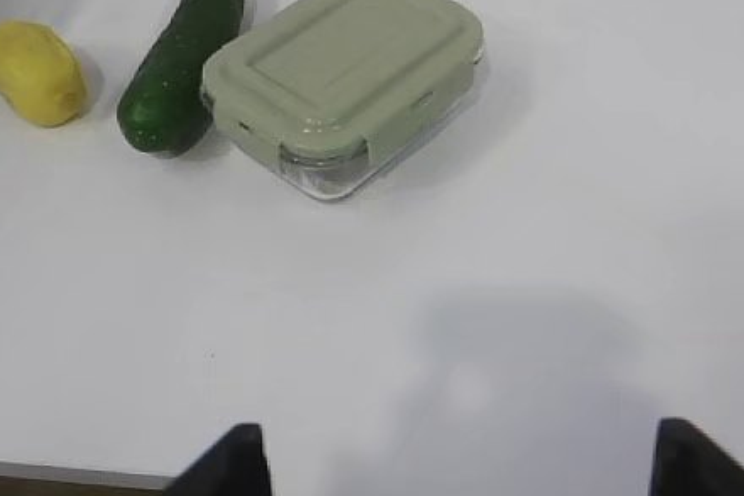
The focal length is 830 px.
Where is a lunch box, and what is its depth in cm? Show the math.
Location: (345, 71)
Opposite edges: (243, 149), (459, 5)
Apparent span = sqrt((459 - 243)^2 + (149 - 5)^2) = 260 px
Real span: about 14.1 cm
Distance = focal length * real span / apparent span = 830 * 14.1 / 260 = 45.0 cm
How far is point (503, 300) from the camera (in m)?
0.415
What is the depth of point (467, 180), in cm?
46.1
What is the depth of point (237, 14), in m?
0.508
